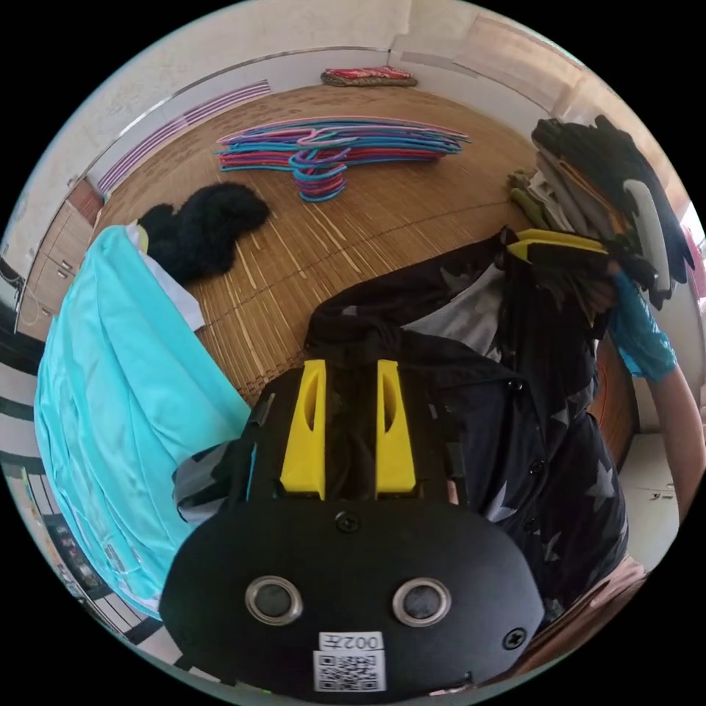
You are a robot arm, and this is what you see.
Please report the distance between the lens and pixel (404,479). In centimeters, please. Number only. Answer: 6.1
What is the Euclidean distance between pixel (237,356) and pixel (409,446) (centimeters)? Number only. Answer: 20.4
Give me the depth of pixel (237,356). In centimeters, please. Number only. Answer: 20.5
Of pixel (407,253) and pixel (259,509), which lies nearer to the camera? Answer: pixel (259,509)
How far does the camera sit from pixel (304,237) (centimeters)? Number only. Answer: 24.3
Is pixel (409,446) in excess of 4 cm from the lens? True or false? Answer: true
